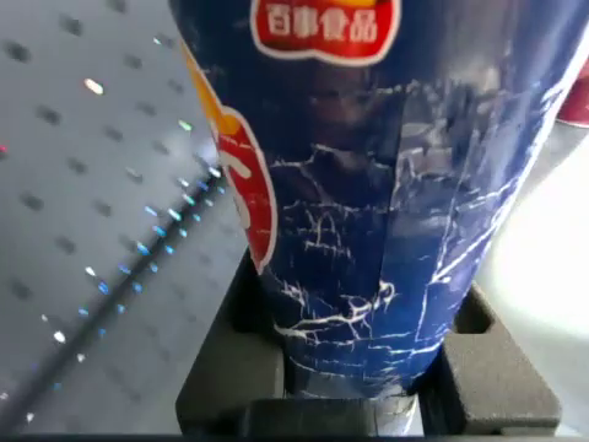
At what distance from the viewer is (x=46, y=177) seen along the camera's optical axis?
6.81 inches

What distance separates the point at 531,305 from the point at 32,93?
0.955ft

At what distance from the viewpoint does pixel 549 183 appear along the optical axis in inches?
12.93

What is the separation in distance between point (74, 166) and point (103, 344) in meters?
0.087

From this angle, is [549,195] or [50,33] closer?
[50,33]

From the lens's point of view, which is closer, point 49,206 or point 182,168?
point 49,206

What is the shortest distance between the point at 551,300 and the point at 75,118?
291 mm

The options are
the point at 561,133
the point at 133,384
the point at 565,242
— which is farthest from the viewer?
the point at 561,133

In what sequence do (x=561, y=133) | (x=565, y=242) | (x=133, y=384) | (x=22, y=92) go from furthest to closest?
(x=561, y=133) > (x=565, y=242) > (x=133, y=384) > (x=22, y=92)

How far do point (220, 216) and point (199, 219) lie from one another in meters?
0.016

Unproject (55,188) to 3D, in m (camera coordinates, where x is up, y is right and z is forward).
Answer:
(0.014, -0.103, 0.178)

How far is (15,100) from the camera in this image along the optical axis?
15.7cm

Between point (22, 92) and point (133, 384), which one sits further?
point (133, 384)

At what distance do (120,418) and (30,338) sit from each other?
0.068 metres

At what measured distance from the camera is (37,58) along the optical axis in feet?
0.529

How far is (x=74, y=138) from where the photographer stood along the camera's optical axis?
0.595ft

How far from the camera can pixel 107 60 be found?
19.0 centimetres

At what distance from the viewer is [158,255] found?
230 millimetres

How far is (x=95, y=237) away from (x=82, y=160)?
0.038 meters

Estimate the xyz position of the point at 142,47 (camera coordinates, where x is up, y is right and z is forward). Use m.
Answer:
(0.087, -0.076, 0.206)

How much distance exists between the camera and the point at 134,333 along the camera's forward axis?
0.214 meters

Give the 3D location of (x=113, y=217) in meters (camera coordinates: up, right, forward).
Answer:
(0.001, -0.092, 0.208)

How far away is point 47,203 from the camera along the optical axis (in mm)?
175
